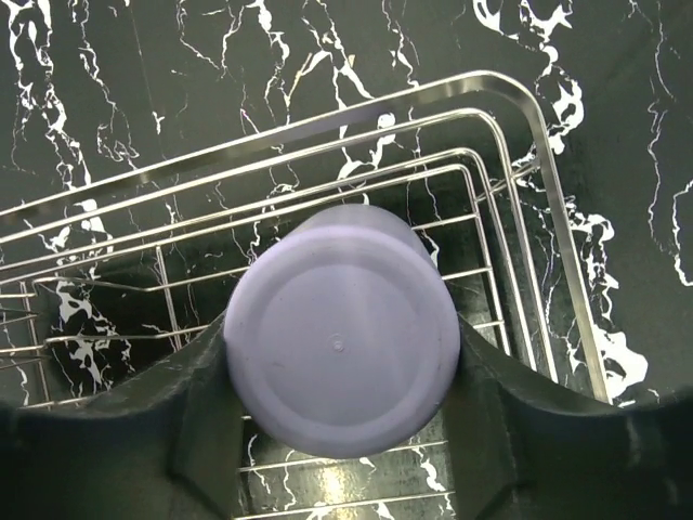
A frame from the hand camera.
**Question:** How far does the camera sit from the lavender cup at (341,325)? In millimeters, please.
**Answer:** ~110 millimetres.

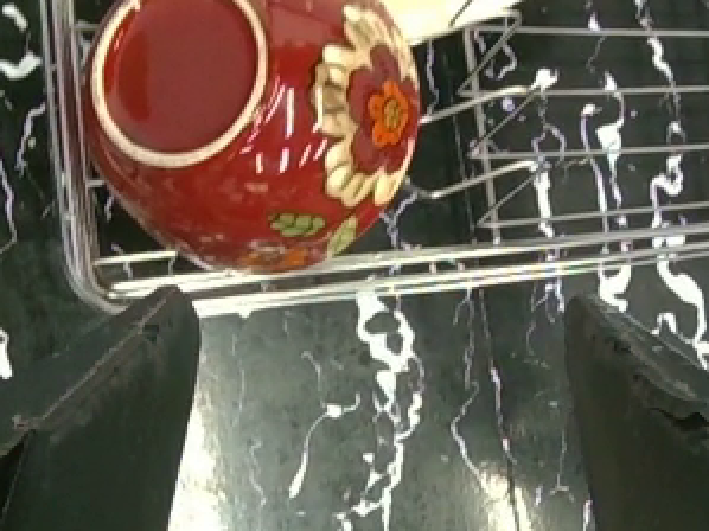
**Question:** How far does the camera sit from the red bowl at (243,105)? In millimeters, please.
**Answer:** ~265 millimetres.

